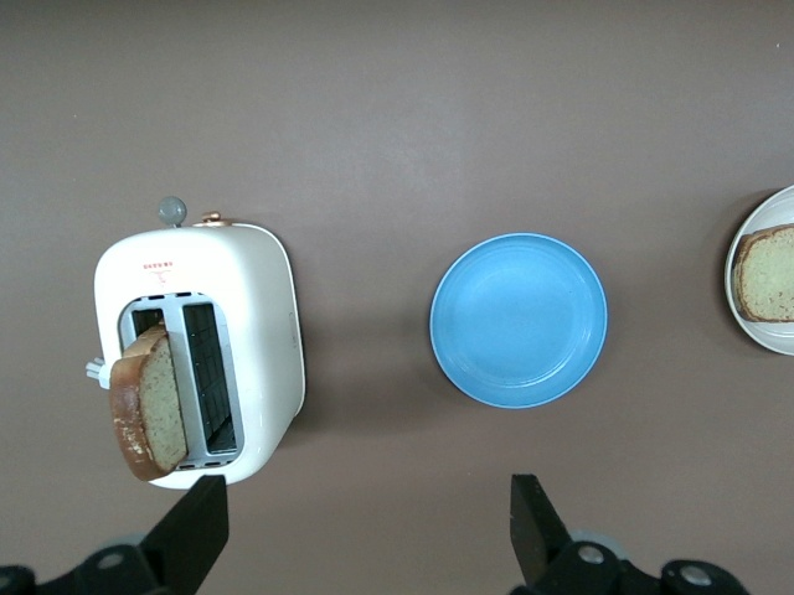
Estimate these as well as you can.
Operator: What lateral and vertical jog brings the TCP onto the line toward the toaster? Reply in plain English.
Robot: 141 mm left and 61 mm up, roughly.
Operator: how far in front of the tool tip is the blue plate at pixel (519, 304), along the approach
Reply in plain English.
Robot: The blue plate: 389 mm.
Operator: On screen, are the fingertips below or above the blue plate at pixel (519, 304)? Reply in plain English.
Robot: In the image, the fingertips are below the blue plate at pixel (519, 304).
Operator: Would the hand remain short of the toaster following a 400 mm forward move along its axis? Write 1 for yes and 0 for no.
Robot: 0
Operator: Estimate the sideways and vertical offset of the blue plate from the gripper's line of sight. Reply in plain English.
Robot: That's 144 mm right and 26 mm up.
